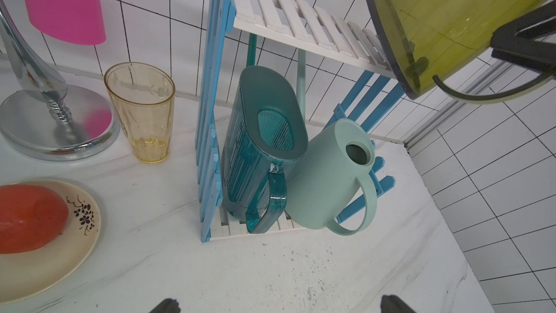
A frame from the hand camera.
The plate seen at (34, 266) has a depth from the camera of 0.257 m.
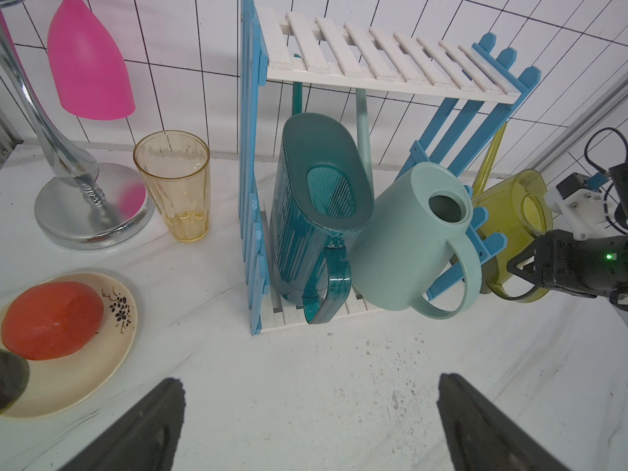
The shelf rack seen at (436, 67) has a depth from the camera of 0.261 m.
